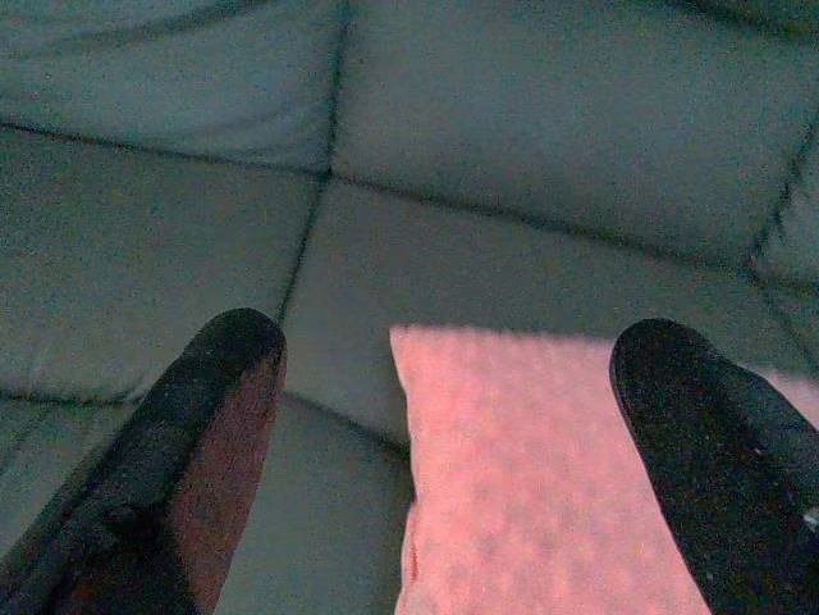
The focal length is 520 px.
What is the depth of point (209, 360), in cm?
7.8
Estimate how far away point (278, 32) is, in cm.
43.4
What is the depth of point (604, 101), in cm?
47.2
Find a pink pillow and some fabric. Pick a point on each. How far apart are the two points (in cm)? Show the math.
Pink pillow: at (535, 518), depth ≈ 26.1 cm
Fabric: at (637, 121), depth ≈ 48.1 cm
Gap across the image ≈ 31.8 cm
Depth gap = 48.1 − 26.1 = 22.0 cm
Distance = √(gap across the image² + depth gap²) = √(31.8² + 22.0²) = 38.7 cm
